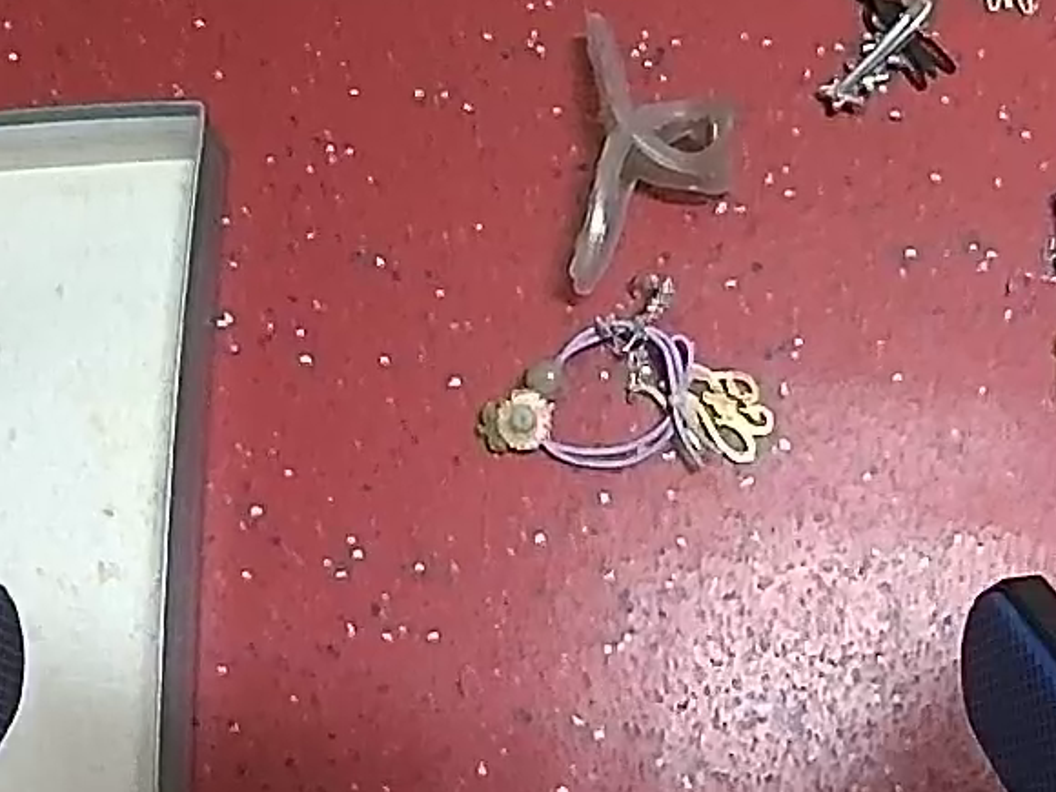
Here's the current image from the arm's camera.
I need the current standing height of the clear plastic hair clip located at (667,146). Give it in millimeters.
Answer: Roughly 30 mm.
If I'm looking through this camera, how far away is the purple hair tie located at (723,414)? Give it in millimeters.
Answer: Roughly 358 mm.
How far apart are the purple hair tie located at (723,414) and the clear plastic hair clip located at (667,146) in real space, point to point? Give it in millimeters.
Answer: Roughly 91 mm.
